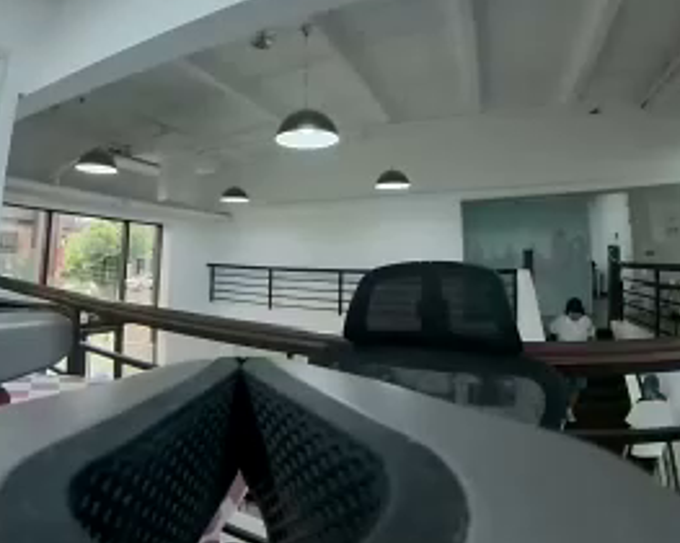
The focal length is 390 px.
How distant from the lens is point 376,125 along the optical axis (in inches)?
253.83

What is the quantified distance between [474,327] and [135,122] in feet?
20.352

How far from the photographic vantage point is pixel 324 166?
715.9cm

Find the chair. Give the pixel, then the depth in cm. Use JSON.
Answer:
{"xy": [435, 301], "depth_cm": 84.7}

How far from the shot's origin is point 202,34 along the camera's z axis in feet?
4.487

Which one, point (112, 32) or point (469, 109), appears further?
point (469, 109)

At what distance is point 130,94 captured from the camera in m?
4.454

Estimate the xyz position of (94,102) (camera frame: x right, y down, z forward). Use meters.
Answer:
(-3.489, -2.343, 4.521)

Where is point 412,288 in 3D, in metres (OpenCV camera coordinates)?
(0.153, 0.037, 0.864)

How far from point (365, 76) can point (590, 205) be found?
4475 mm

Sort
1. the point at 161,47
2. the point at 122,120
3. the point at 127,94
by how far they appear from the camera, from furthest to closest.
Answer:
the point at 122,120, the point at 127,94, the point at 161,47

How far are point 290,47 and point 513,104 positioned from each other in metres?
3.906

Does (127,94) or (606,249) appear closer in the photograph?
(127,94)

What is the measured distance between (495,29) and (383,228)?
12.936ft

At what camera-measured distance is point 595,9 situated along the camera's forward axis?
11.048 feet

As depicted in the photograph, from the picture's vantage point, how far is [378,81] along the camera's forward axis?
194.89 inches

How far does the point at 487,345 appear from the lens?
803mm

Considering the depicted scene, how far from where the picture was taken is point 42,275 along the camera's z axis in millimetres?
5189
